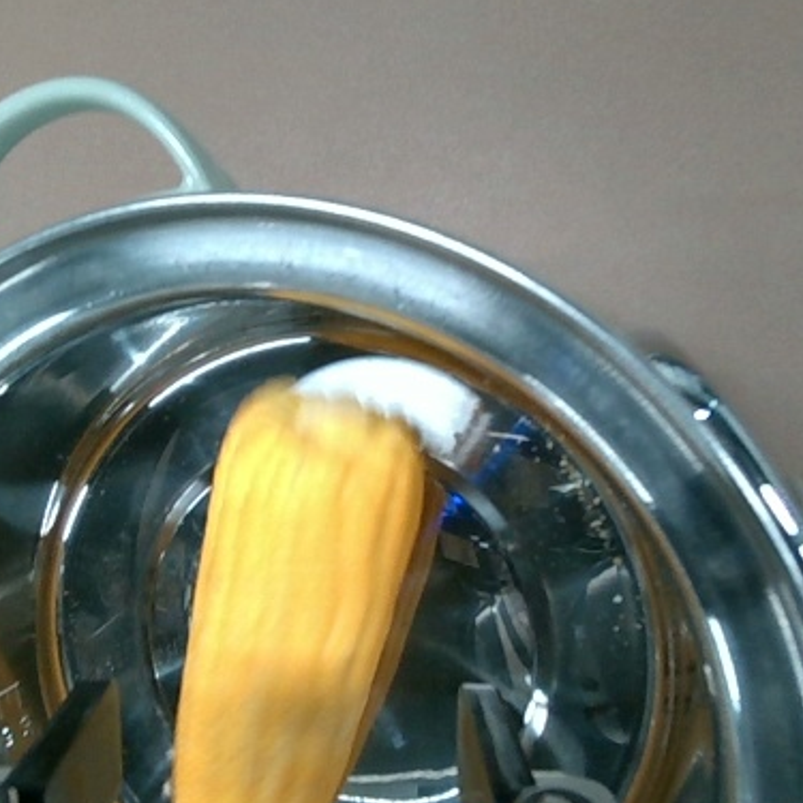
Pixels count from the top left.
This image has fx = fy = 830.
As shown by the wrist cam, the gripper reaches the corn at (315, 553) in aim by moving up.
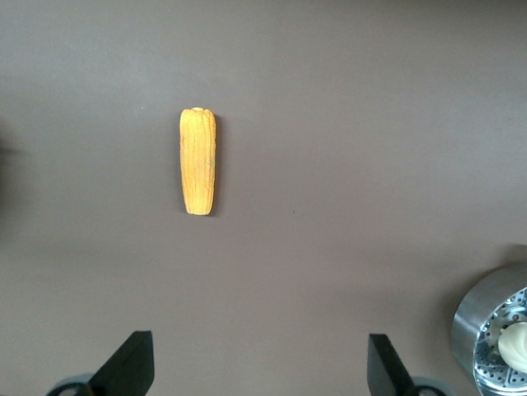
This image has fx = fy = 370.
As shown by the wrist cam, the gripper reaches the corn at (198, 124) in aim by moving up.
